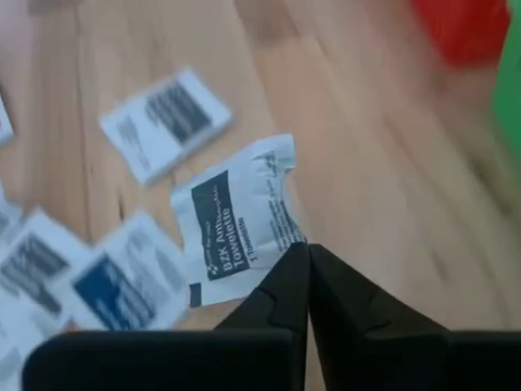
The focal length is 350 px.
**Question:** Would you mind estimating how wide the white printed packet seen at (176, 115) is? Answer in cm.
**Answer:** ~5.6 cm

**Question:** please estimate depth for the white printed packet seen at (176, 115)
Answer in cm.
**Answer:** ~18.3 cm

